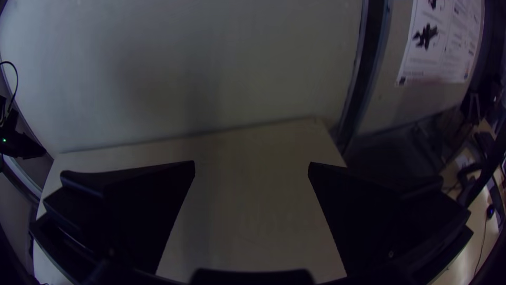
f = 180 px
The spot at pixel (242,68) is eighteen centimetres above the table.
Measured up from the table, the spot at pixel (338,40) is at twenty-four centimetres.
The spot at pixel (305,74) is fifteen centimetres above the table.
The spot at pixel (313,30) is twenty-seven centimetres above the table.
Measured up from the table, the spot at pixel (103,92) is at twenty centimetres.
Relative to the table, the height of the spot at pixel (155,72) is twenty-one centimetres.
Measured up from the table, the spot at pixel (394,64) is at eighteen centimetres.
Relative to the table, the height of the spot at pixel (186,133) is zero centimetres.
